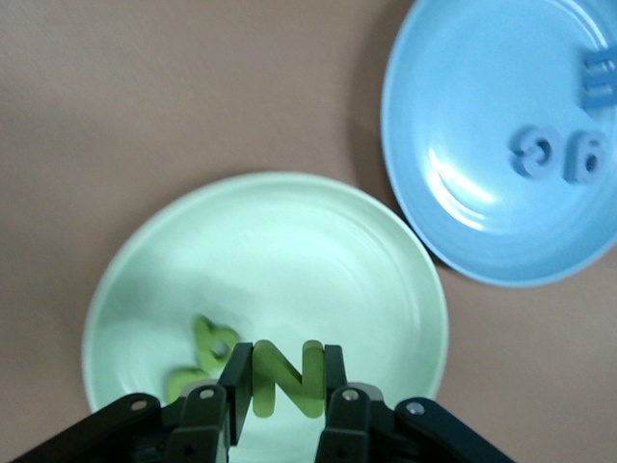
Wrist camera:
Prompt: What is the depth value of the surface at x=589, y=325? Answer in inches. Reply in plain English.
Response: From the look of it, the surface at x=589, y=325 is 11.2 inches from the camera.

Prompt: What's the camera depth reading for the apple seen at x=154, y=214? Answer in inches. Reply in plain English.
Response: This image doesn't seem to have an apple in it.

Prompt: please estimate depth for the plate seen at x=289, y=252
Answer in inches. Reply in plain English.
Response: The plate seen at x=289, y=252 sits 8.6 inches from the camera.

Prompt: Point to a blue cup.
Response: The camera can't see the blue cup from here.

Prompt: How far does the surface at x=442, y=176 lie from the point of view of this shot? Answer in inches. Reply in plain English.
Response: The surface at x=442, y=176 appears at a camera distance of 9.2 inches.

